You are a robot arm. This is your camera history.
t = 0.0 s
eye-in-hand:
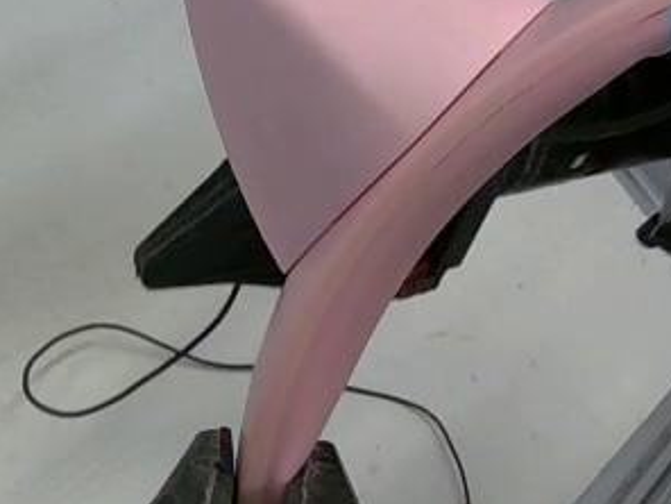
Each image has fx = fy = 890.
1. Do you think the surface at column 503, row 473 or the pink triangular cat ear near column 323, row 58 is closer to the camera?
pink triangular cat ear near column 323, row 58
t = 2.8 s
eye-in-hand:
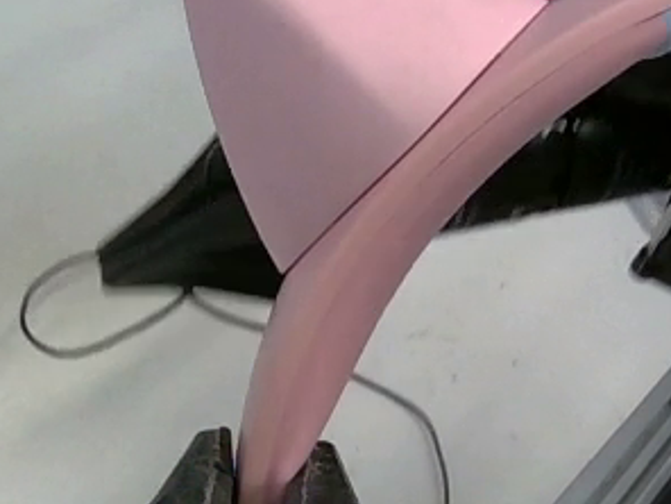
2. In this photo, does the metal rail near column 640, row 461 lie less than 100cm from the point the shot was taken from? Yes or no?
Yes
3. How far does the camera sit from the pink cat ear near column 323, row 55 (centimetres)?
11.2
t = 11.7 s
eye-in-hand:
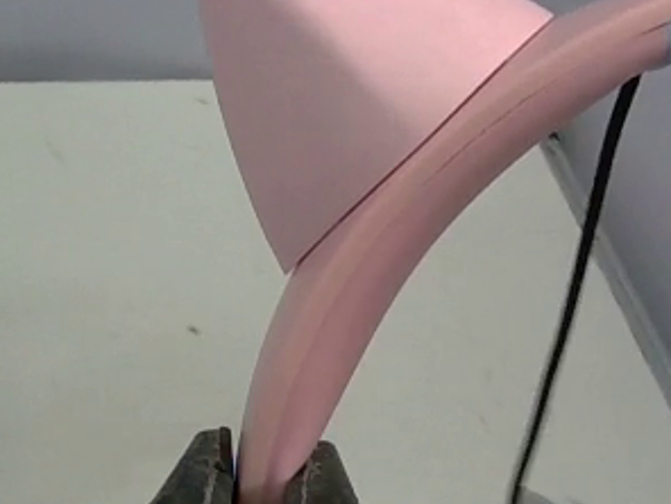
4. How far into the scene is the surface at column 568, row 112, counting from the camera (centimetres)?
11.2
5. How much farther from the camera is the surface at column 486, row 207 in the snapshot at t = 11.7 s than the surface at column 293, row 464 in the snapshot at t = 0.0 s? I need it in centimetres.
67.3
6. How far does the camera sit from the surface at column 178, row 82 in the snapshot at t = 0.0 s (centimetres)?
56.3
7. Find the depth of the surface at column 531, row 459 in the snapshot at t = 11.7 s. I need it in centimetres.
66.8
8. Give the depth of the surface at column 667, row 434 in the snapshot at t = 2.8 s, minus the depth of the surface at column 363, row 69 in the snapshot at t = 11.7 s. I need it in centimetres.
53.9
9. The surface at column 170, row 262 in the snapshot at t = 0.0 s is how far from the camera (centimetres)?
28.8
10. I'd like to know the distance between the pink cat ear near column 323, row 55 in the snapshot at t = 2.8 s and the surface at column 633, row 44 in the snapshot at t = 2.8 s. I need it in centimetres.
3.7
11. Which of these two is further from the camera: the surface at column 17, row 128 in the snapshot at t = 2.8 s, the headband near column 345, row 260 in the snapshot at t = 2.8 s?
surface at column 17, row 128 in the snapshot at t = 2.8 s
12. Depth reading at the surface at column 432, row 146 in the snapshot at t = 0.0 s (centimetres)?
10.9
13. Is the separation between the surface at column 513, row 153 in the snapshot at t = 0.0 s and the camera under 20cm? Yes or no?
Yes
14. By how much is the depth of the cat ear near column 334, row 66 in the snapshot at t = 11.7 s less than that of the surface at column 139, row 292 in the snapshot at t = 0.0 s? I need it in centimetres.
38.1
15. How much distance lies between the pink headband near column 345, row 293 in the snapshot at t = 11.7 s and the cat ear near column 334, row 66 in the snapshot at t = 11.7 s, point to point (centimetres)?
2.8
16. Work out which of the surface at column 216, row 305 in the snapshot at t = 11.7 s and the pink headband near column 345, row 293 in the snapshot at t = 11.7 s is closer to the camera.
pink headband near column 345, row 293 in the snapshot at t = 11.7 s
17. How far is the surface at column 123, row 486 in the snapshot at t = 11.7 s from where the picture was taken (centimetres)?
53.5
